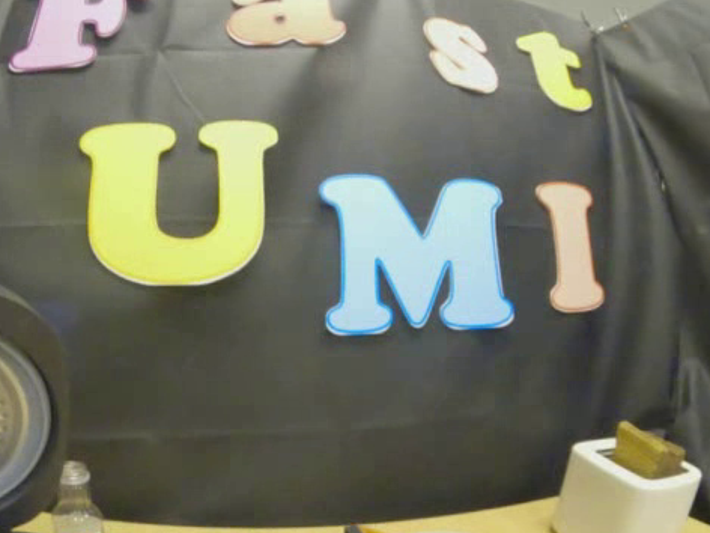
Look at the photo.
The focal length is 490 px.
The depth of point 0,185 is 68 cm.
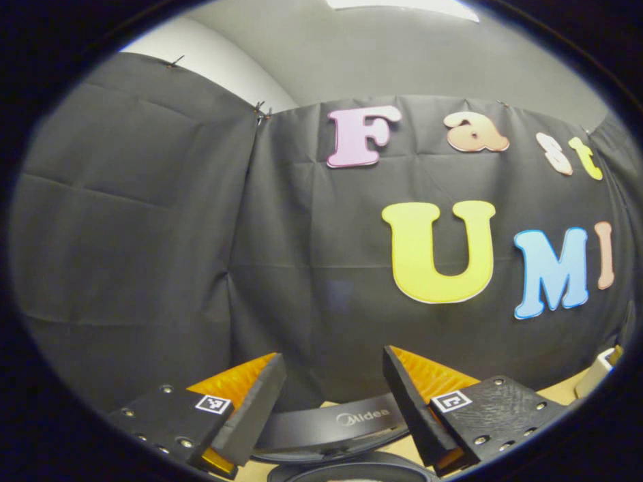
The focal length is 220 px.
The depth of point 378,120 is 69 cm.
